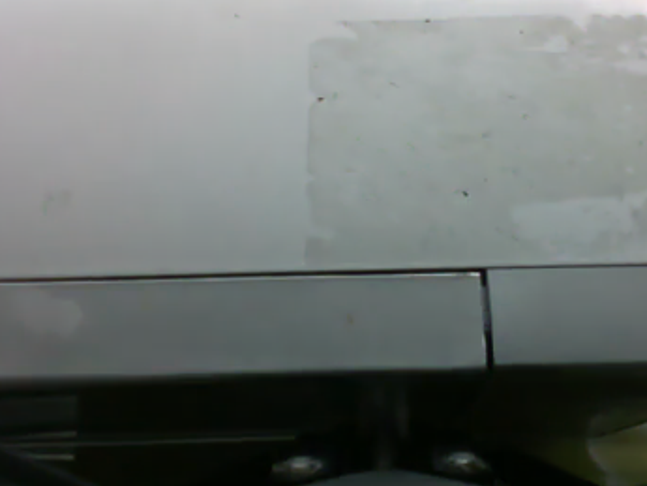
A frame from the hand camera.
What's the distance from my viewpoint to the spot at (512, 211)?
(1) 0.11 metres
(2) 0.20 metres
2
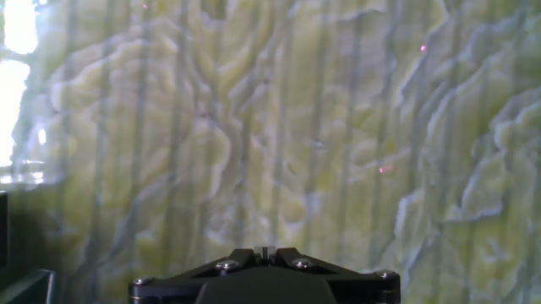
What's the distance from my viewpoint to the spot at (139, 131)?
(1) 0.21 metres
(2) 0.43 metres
2
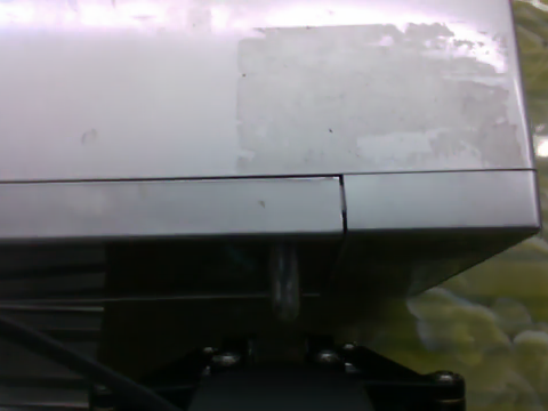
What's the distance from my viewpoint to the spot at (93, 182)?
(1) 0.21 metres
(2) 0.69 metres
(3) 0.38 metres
1
